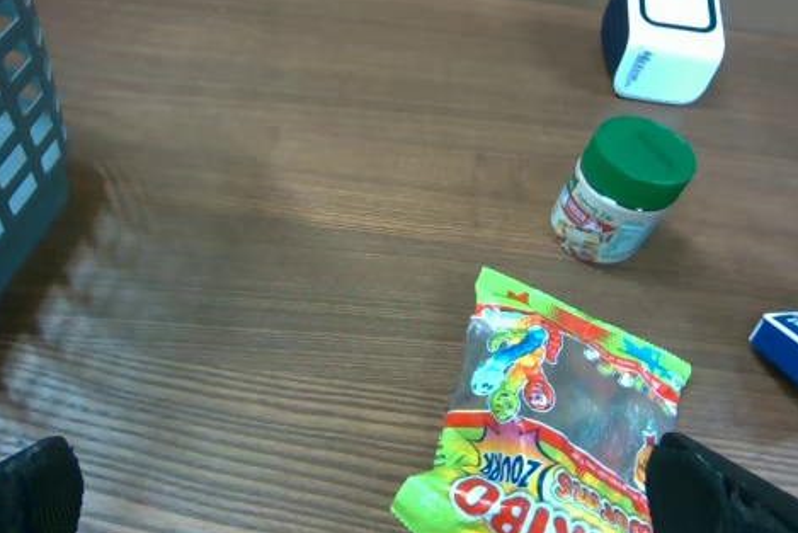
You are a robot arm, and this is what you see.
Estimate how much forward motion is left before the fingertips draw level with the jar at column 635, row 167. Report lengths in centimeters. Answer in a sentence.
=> Moving straight along its axis, the tool tip reaches the level of the jar at column 635, row 167 after 26.2 centimeters.
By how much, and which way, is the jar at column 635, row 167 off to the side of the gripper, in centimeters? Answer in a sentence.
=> The horizontal offset in the image from the tool tip to the jar at column 635, row 167 is 16.5 centimeters to the right.
